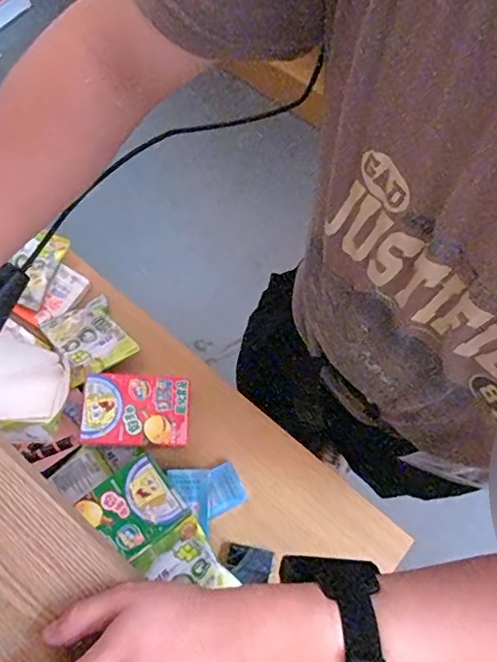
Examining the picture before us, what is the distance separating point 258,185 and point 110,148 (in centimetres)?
127.2

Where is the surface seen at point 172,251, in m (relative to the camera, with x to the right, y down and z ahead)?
(-0.223, -0.234, 1.553)

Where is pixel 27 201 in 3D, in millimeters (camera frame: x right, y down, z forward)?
(-159, -94, 380)

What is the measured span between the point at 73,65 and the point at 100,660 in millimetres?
377

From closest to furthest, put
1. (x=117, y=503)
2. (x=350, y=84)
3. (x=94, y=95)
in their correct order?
(x=350, y=84)
(x=94, y=95)
(x=117, y=503)

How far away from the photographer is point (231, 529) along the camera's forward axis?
2.241ft

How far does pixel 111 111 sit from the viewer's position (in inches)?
14.77

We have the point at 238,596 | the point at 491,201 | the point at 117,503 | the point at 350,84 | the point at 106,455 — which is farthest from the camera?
the point at 106,455

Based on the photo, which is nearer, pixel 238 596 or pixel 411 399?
pixel 238 596

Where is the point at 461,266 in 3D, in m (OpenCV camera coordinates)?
(0.113, -0.034, 0.279)

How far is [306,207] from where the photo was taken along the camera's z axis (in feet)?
5.440

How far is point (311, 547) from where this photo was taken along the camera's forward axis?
26.33 inches

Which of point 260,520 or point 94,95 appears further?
point 260,520

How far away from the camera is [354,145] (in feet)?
1.000

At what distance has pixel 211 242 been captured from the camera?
5.233 feet

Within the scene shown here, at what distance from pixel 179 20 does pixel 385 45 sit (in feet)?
0.430

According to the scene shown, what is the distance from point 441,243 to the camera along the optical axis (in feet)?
0.928

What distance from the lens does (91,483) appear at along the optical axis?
67.7 centimetres

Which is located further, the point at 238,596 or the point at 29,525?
the point at 29,525

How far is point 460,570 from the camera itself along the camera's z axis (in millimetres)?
343

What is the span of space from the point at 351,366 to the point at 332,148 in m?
0.177

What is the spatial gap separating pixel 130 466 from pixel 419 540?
372 mm

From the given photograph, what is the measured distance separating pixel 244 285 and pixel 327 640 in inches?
54.01
